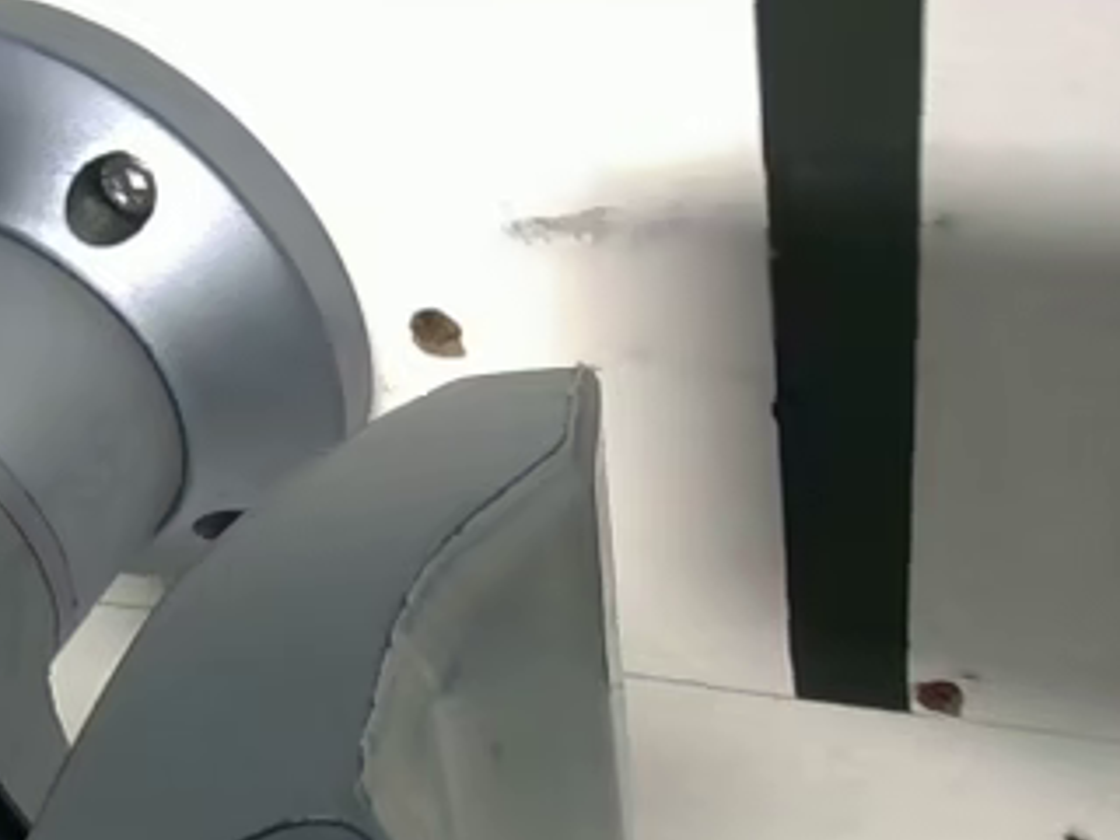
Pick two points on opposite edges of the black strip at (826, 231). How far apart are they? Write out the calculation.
True size ~ 2.0 cm
Opposite edges: (768, 231), (918, 231)
Size in pixels = 918 - 768 = 150 px
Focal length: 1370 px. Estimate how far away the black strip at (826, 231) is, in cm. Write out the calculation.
Depth = focal length * true size / size in pixels = 1370 * 2.0 / 150 = 18.3 cm
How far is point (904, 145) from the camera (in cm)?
17.0
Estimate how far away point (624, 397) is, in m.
0.209
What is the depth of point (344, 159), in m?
0.194
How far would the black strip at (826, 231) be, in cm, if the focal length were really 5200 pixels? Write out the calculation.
Depth = focal length * true size / size in pixels = 5200 * 2.0 / 150 = 69.3 cm
